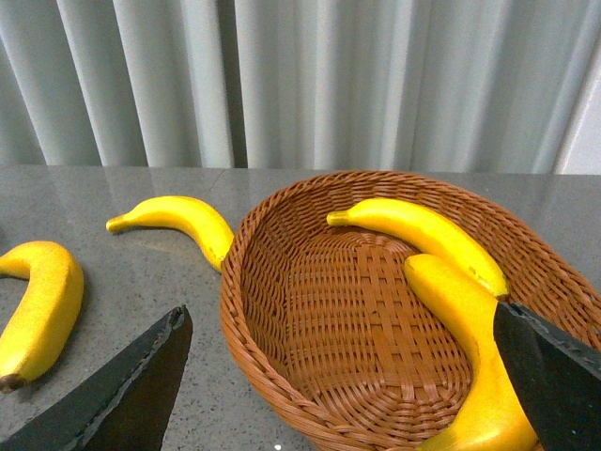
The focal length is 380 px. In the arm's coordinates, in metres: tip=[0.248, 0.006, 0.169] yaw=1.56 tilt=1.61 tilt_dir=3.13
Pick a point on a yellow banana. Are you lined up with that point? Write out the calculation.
Yellow banana: pixel (491, 422)
Where the gripper would land, going straight down: below the image
Gap right in the image ≈ 0.085 m
Gap up in the image ≈ 0.041 m
Image right, in the arm's axes = (cos(yaw), sin(yaw)) = (cos(1.56), sin(1.56)) = (0.011, 1.000)
Image up, in the arm's axes = (-sin(yaw), cos(yaw)) = (-1.000, 0.011)
Move = gap right · image right + gap up · image up = 0.085 · (0.011, 1.000) + 0.041 · (-1.000, 0.011) = (-0.040, 0.085) m
Goal = tip + move = (0.248, 0.006) + (-0.040, 0.085) = (0.208, 0.091) m
Distance to move = √((-0.040)² + 0.085²) = 0.094 m
Lined up (within 0.02 m)? 0.094 ≥ 0.02, so no
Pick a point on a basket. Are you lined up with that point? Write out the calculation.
Basket: pixel (331, 335)
Where the gripper would land, going straight down: below the image
Gap right in the image ≈ 0.011 m
Gap up in the image ≈ 0.141 m
Image right, in the arm's axes = (cos(yaw), sin(yaw)) = (cos(1.56), sin(1.56)) = (0.011, 1.000)
Image up, in the arm's axes = (-sin(yaw), cos(yaw)) = (-1.000, 0.011)
Move = gap right · image right + gap up · image up = 0.011 · (0.011, 1.000) + 0.141 · (-1.000, 0.011) = (-0.141, 0.013) m
Goal = tip + move = (0.248, 0.006) + (-0.141, 0.013) = (0.107, 0.019) m
Distance to move = √((-0.141)² + 0.013²) = 0.142 m
Lined up (within 0.02 m)? 0.142 ≥ 0.02, so no
